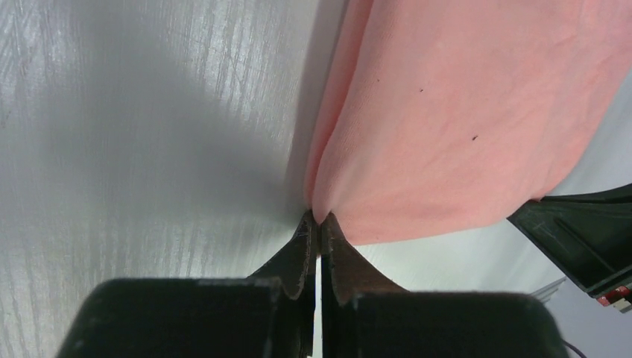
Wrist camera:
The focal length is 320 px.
Pixel (168, 204) and pixel (106, 105): distance, in cm?
Answer: 3.7 cm
Tell which is farther away: pixel (241, 155) or pixel (575, 30).
Answer: pixel (575, 30)
Checking: how far is pixel (241, 155) from pixel (171, 197), in cm?
Answer: 2.7 cm
Find the real distance, not the image one, between pixel (576, 250) and pixel (575, 30). Answer in cm.
Answer: 15.6 cm
